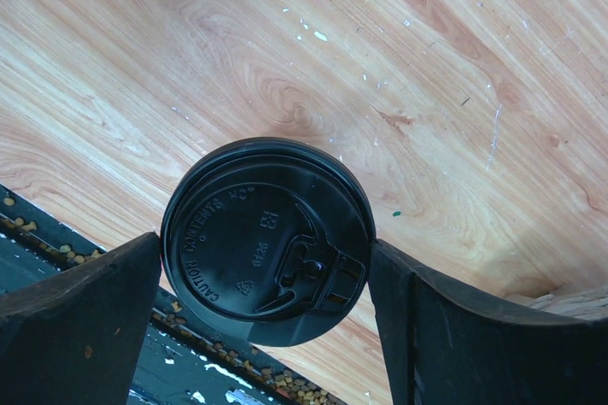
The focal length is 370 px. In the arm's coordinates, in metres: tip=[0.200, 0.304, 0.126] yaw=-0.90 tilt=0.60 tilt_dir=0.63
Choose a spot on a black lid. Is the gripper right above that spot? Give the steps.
Black lid: at (269, 231)
Where the gripper would land: (262, 242)
Error right in the image ≈ 0.003 m
Error up in the image ≈ 0.009 m
Image right, in the arm's axes = (cos(yaw), sin(yaw)) = (cos(-0.90), sin(-0.90)) = (0.622, -0.783)
Image up, in the arm's axes = (-sin(yaw), cos(yaw)) = (0.783, 0.622)
Move = error right · image right + error up · image up = 0.003 · (0.622, -0.783) + 0.009 · (0.783, 0.622) = (0.009, 0.003) m
Target = tip + move = (0.200, 0.304) + (0.009, 0.003) = (0.209, 0.307) m
Length of the move = √(0.009² + 0.003²) = 0.009 m
Lined up (within 0.02 m)? 0.009 < 0.02, so yes
